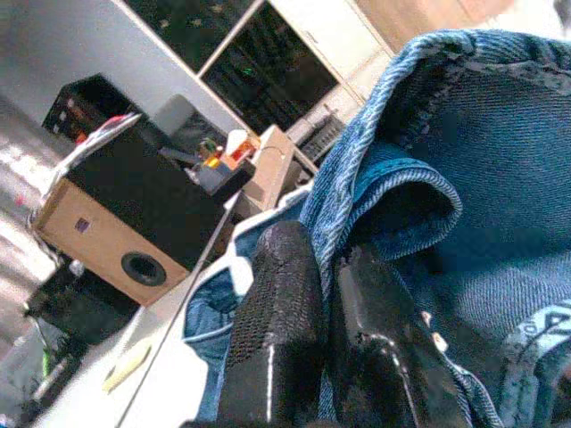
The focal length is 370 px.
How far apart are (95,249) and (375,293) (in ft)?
2.92

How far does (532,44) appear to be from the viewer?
7.8cm

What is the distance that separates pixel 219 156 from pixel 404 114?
1.09m

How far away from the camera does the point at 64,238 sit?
82.0 centimetres

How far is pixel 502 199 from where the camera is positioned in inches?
4.35

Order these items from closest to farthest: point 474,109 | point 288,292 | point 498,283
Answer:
point 288,292
point 474,109
point 498,283

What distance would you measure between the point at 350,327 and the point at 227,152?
47.60 inches

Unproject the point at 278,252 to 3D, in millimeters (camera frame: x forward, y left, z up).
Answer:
(71, 2, -7)

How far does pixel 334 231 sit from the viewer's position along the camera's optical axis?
0.07 metres

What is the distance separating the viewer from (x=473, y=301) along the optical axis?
125mm

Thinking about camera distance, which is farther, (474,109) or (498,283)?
(498,283)

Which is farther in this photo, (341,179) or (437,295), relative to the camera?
(437,295)

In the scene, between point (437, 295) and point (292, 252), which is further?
point (437, 295)

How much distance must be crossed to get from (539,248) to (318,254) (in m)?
0.09

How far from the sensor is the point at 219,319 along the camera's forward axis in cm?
28.8

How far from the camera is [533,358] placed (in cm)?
11.1

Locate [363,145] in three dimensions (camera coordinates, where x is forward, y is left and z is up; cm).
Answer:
(7.2, -1.5, 1.4)

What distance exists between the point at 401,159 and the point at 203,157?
1.17m

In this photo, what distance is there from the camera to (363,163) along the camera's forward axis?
0.262 ft

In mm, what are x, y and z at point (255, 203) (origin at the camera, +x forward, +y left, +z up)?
(1051, 94, 38)

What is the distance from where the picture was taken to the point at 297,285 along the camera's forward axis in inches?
2.56

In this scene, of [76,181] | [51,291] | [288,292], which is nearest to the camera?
[288,292]
